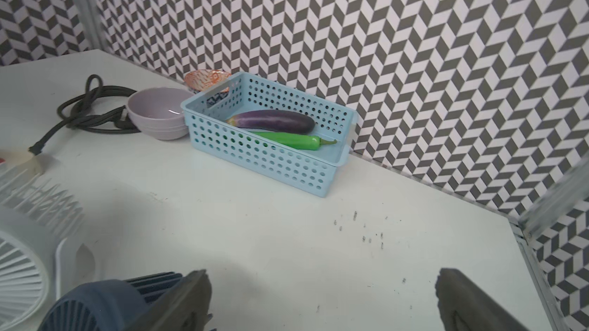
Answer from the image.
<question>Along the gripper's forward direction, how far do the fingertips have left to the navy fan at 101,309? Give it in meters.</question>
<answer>0.018 meters.</answer>
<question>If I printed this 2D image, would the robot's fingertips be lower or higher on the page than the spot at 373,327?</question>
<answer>Higher.</answer>
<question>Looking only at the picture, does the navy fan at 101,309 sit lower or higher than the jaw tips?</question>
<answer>Lower.</answer>
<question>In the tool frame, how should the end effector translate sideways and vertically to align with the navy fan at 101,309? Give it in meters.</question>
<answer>0.123 meters left, 0.054 meters down.</answer>
